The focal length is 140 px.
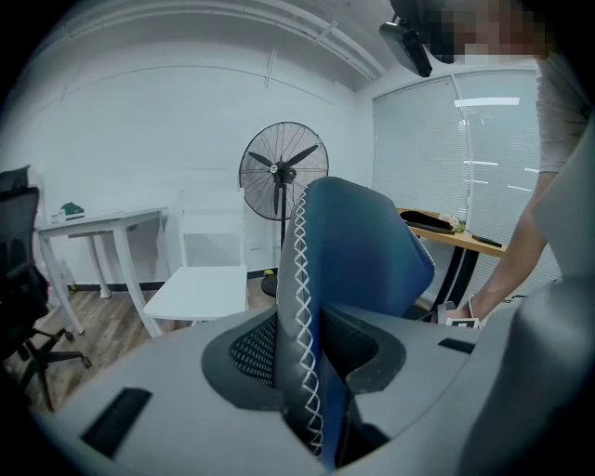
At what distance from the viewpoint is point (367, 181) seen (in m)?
1.62

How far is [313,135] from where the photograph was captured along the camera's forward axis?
848 millimetres

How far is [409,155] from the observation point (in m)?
1.13

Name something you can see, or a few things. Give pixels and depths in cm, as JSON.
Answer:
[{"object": "standing fan", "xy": [284, 172], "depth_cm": 100.0}]

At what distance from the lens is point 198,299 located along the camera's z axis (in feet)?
1.40

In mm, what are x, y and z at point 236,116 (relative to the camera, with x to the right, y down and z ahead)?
(-558, -1063, 958)

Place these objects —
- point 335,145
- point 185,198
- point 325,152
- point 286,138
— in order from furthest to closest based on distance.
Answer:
point 335,145
point 286,138
point 325,152
point 185,198

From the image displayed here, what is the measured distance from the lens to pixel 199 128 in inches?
33.16

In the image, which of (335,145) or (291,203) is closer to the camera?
(291,203)

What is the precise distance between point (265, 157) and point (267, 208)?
418 mm

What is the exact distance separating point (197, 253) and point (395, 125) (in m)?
2.46

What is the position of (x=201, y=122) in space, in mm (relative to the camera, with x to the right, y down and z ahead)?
(-820, -953, 832)

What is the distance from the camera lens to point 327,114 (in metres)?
1.35

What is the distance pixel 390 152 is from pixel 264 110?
4.682 ft

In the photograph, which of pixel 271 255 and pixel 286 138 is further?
pixel 271 255

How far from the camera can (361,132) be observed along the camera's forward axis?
5.210 ft

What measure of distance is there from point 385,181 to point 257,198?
4.701 feet

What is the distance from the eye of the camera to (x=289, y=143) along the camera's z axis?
94.9 cm
